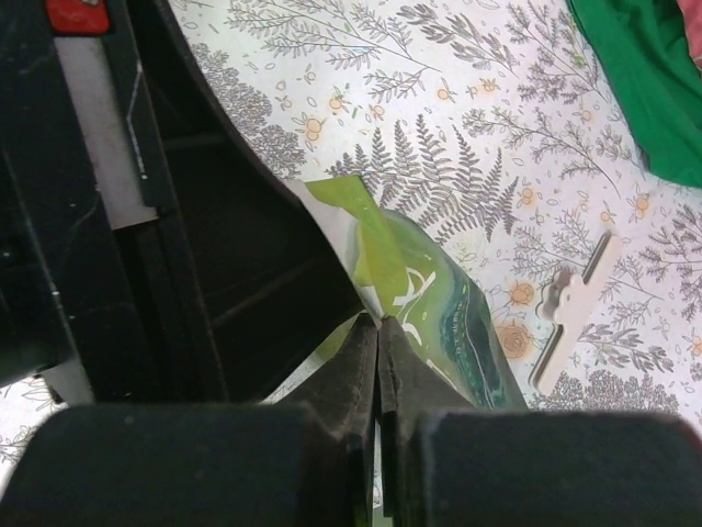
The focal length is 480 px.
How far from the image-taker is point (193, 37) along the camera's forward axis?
0.341m

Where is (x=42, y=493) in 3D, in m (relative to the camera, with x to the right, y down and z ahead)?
(-0.020, 0.015, 0.031)

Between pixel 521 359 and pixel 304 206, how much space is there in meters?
0.302

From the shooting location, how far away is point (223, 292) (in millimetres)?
116

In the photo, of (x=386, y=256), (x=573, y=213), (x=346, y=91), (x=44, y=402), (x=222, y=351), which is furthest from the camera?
(x=573, y=213)

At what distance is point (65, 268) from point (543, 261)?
14.67 inches

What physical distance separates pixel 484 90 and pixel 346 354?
338mm

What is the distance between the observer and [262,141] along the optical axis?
34.6 cm

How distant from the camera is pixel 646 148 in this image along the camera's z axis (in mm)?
400

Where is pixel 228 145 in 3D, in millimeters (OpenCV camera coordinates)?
(-27, -26, 107)

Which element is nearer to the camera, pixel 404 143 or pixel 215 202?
pixel 215 202

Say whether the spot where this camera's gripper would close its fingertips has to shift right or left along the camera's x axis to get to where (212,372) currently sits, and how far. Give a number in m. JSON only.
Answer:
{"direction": "left", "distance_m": 0.038}

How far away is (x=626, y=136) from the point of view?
0.408 metres

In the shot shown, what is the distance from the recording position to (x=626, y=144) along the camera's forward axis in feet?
1.336

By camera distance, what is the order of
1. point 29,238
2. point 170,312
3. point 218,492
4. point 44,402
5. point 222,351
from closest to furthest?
1. point 218,492
2. point 29,238
3. point 170,312
4. point 222,351
5. point 44,402

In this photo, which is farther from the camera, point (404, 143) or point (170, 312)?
point (404, 143)

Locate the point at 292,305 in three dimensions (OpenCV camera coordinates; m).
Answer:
(-0.016, 0.012, 0.133)

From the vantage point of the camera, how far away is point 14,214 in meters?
0.073

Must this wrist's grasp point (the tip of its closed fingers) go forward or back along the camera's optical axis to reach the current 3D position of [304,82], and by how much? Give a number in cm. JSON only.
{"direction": "forward", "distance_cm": 20.6}

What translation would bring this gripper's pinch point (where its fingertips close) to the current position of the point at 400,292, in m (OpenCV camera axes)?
(0.008, -0.010, 0.007)

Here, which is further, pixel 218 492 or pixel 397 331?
pixel 397 331

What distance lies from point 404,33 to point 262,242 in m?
0.311

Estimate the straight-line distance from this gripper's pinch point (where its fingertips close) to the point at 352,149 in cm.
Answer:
23.5

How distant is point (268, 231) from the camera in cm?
12.4

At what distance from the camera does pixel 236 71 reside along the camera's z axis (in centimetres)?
34.5

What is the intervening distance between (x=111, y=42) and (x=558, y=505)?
83 millimetres

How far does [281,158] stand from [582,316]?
10.82 inches
